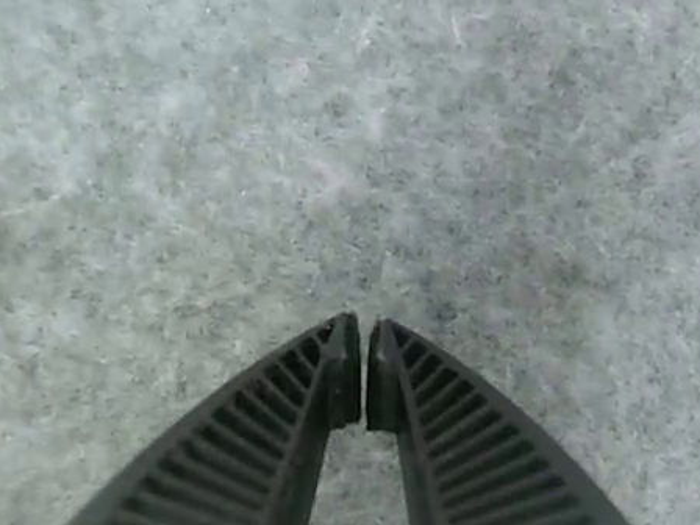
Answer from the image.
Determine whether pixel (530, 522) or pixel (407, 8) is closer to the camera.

pixel (530, 522)

